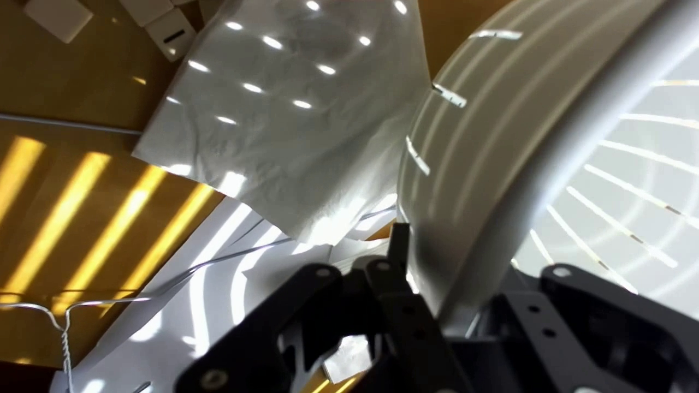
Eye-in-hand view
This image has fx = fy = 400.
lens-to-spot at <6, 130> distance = 190 mm.
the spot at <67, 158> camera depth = 206 mm.
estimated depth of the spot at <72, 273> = 250 mm.
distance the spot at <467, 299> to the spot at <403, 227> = 44 mm.
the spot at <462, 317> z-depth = 112 mm.
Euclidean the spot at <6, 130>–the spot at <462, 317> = 219 mm.
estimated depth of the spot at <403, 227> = 148 mm.
